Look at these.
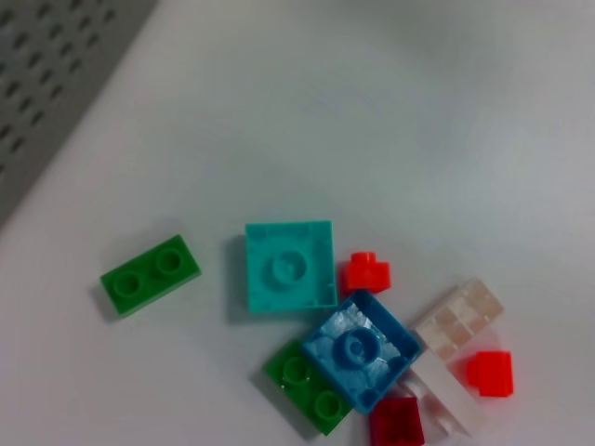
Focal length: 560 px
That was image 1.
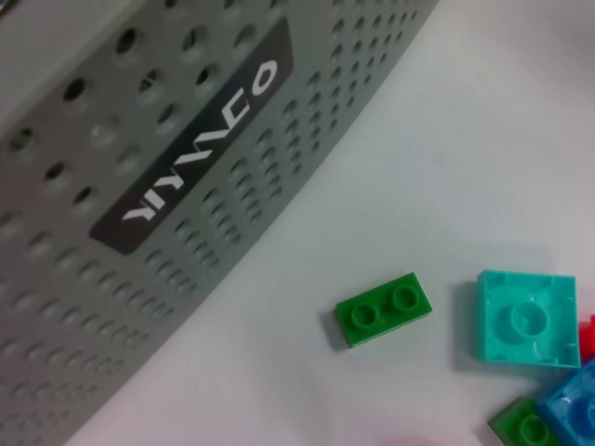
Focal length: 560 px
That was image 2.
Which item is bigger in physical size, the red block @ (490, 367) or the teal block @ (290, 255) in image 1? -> teal block
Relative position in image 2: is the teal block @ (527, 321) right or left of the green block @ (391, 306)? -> right
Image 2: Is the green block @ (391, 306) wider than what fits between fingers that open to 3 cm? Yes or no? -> No.
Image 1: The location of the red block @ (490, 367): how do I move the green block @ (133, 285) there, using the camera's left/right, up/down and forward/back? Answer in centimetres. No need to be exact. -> 13 to the right, 3 down, 1 forward
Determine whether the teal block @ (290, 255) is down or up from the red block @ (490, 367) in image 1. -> up
